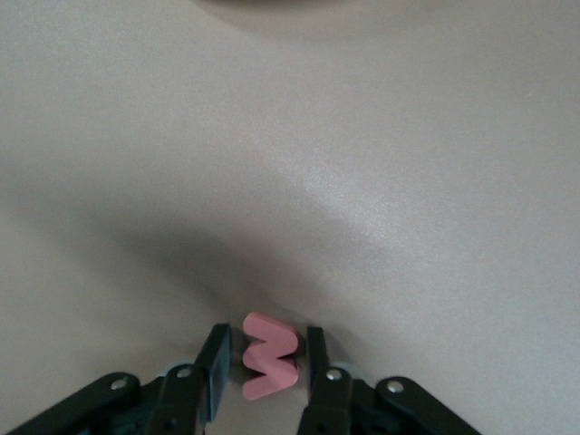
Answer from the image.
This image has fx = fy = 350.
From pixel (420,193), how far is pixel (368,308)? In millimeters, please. 57
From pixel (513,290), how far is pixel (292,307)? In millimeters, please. 100
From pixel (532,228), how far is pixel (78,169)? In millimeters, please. 209
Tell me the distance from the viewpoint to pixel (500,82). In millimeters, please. 160
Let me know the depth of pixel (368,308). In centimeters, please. 15.8
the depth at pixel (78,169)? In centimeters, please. 15.9
